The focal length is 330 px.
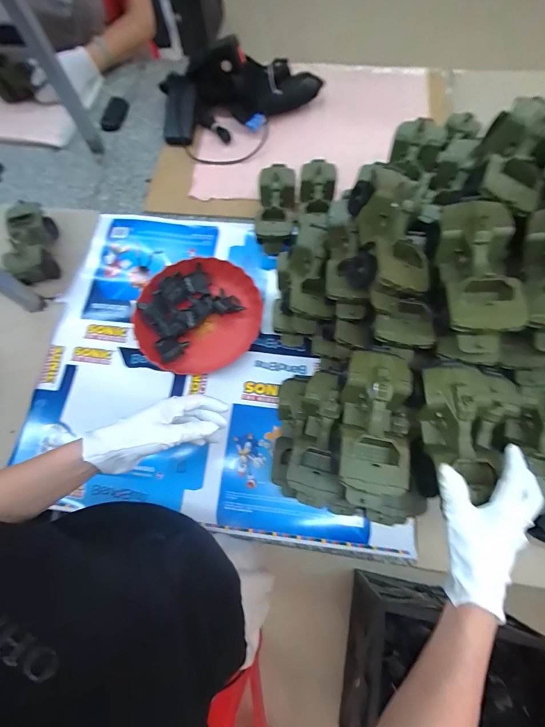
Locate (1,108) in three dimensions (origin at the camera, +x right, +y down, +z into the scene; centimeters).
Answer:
(-69.1, -65.0, 84.1)

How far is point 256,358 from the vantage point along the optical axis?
0.639 metres

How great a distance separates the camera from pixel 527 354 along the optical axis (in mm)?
433

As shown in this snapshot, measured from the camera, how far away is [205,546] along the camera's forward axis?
0.402 meters

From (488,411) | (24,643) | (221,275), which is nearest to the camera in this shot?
(24,643)

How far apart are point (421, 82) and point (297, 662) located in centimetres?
176.7

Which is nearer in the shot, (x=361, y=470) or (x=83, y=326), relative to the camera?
(x=361, y=470)

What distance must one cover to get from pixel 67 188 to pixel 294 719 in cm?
161.5

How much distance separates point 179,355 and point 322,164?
484 millimetres

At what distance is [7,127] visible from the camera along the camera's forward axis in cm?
82.9

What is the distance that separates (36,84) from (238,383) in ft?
3.038

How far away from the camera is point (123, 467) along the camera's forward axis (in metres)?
0.360

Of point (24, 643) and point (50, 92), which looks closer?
point (24, 643)

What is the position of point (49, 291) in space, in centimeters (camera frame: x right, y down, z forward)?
(-48.2, -15.5, 71.1)

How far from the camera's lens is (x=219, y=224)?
746mm

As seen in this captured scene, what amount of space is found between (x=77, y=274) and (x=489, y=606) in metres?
0.878

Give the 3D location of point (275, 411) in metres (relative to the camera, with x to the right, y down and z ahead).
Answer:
(0.006, 0.088, 0.603)

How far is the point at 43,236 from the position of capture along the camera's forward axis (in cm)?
71.3

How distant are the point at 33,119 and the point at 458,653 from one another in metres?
1.271

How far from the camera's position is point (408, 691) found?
297 millimetres

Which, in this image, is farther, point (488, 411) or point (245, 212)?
point (245, 212)

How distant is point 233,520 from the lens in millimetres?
552

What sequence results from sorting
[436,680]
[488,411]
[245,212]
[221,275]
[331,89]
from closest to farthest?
[436,680] < [488,411] < [221,275] < [245,212] < [331,89]
